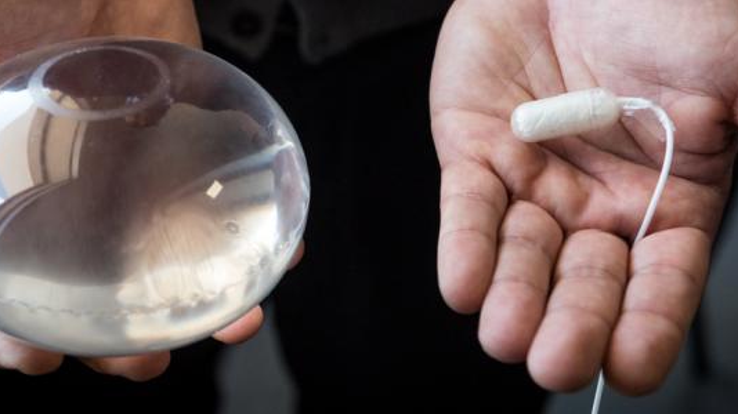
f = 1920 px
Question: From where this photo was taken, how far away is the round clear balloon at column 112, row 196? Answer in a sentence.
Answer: Its depth is about 508 mm.

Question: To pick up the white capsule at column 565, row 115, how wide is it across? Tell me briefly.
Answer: Close to 12 mm.

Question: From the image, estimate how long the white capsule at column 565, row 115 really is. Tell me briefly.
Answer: Looks like 32 mm.

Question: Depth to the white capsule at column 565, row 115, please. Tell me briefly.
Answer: Roughly 550 mm from the viewpoint.

